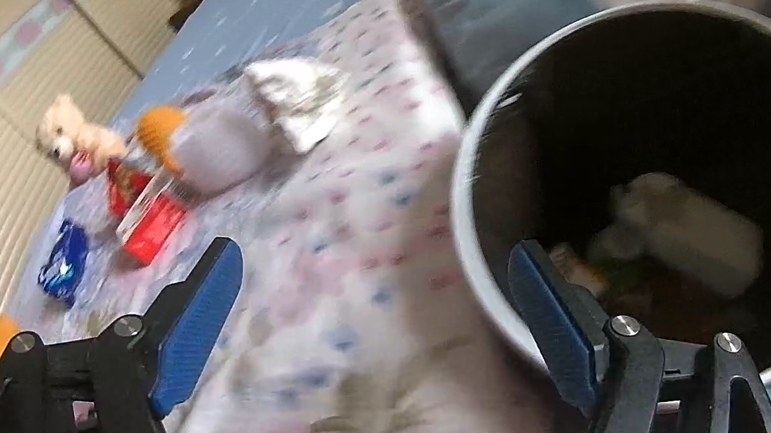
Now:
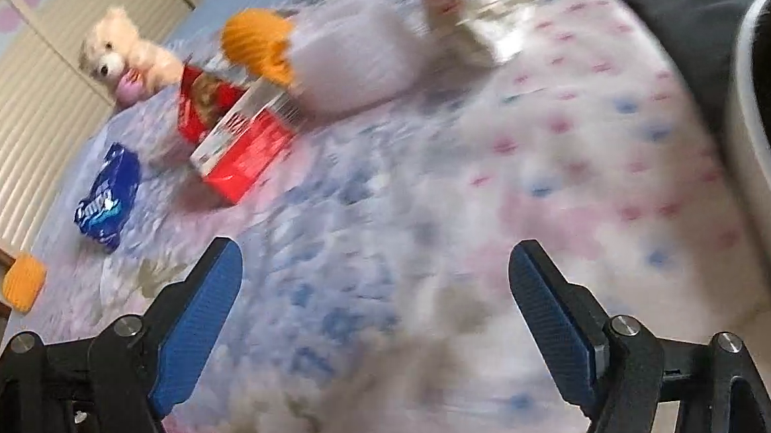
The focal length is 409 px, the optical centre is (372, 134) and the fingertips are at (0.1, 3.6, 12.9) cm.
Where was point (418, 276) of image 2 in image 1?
[241, 310]
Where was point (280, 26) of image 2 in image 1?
[176, 121]
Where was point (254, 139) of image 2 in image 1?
[156, 215]
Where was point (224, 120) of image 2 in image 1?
[138, 201]
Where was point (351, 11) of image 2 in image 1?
[207, 115]
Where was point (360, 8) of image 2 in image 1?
[212, 113]
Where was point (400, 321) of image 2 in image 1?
[229, 340]
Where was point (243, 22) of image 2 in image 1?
[150, 119]
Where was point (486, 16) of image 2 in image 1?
[297, 113]
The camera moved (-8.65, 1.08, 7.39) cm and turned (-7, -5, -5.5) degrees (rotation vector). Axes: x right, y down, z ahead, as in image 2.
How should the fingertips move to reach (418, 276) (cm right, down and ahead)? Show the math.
Match in image 1: (241, 310)
Lens distortion: too large to triangulate
Depth ≈ 16.4 cm
Right of the camera ≈ 1.9 cm
Down from the camera ≈ 6.0 cm
Offset = (right, down, depth) - fingertips = (1.9, 6.0, 16.4) - (0.1, 3.6, 12.9) = (1.8, 2.4, 3.5) cm
Between the fingers? no
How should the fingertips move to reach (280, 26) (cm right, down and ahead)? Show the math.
Match in image 1: (176, 121)
Lens distortion: too large to triangulate
Depth ≈ 32.8 cm
Right of the camera ≈ -7.7 cm
Down from the camera ≈ -9.1 cm
Offset = (right, down, depth) - fingertips = (-7.7, -9.1, 32.8) - (0.1, 3.6, 12.9) = (-7.8, -12.7, 19.9) cm
Between the fingers? no
